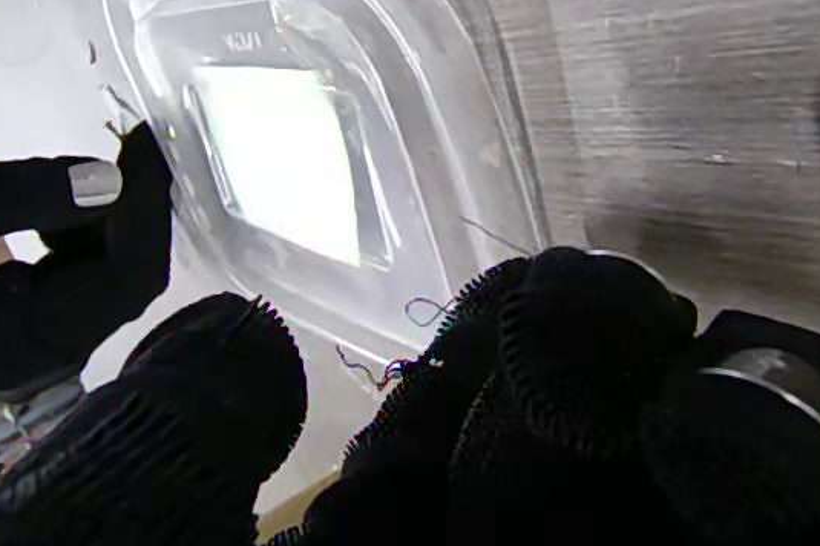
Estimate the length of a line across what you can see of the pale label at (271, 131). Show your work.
True size ≈ 5.7 cm
Opposite edges: (250, 66), (311, 249)
Size in the image = sqrt((311 - 250)^2 + (249 - 66)^2) = 193 px
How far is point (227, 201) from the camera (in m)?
0.285
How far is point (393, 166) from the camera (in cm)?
19.4
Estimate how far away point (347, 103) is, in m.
0.197
